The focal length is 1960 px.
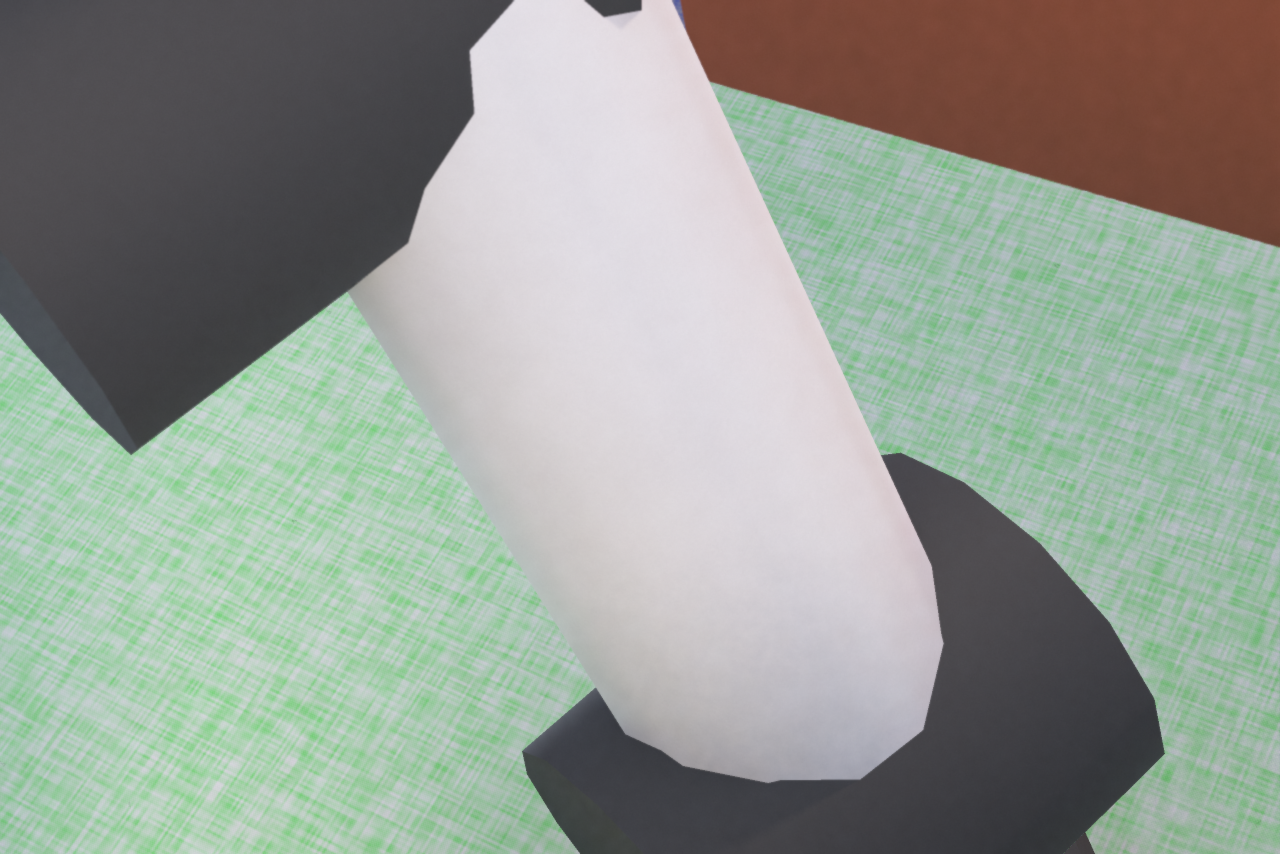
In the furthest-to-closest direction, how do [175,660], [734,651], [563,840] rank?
1. [175,660]
2. [563,840]
3. [734,651]

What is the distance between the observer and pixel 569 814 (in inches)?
16.07

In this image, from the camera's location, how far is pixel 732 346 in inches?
12.48

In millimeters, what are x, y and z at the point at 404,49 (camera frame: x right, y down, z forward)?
(-32, -52, 269)

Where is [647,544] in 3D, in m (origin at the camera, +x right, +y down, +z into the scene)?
(0.001, 0.020, 0.329)

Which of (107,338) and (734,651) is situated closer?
(107,338)

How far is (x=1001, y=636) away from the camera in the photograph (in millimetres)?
377

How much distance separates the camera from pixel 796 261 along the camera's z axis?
25.34 inches

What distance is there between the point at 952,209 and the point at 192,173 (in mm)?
422

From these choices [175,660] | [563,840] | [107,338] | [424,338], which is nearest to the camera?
[107,338]

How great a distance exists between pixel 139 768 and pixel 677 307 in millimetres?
332

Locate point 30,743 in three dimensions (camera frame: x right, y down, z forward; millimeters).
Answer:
(-183, 95, 588)

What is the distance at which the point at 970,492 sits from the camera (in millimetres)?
391

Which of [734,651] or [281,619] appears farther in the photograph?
[281,619]

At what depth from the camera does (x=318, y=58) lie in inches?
10.33

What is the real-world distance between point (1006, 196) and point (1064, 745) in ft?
0.987

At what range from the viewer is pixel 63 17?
25.0cm

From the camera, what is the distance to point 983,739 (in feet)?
1.220

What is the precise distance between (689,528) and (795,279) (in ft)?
0.157

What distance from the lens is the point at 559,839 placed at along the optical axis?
545 millimetres

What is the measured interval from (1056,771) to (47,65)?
23.3 centimetres

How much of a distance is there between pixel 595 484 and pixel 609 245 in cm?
4.3
